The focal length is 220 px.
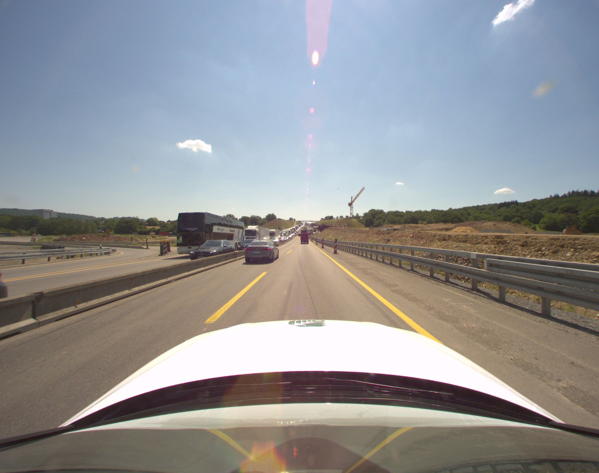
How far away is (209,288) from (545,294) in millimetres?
8022

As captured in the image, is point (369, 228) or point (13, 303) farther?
point (369, 228)

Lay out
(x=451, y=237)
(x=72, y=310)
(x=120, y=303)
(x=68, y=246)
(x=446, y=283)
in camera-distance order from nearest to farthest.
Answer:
(x=72, y=310)
(x=120, y=303)
(x=446, y=283)
(x=451, y=237)
(x=68, y=246)

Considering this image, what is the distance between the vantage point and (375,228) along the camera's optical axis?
50.7 metres

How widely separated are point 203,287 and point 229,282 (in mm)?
923

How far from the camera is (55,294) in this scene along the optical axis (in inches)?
167

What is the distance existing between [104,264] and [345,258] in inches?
660

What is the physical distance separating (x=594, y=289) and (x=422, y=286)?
3.62 metres

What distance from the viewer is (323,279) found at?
26.8ft

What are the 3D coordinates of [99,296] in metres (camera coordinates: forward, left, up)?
(5.18, 4.72, -1.39)

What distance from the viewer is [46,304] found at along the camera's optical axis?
4.13 metres

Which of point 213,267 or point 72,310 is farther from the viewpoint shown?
point 213,267

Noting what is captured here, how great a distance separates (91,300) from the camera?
4.99 metres

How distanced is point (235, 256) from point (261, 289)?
9663 mm

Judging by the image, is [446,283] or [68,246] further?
[68,246]

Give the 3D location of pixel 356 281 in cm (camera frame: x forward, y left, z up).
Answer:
(780, -183, -160)

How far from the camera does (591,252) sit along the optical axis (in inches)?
385

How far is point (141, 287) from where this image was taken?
21.2 feet

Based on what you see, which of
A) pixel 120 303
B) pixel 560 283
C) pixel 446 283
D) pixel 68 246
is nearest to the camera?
pixel 560 283

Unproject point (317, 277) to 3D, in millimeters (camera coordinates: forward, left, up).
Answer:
(8678, -551, -1604)

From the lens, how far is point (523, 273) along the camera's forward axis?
15.9 ft

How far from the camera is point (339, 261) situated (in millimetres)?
14986

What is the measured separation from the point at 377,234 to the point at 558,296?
37659 mm
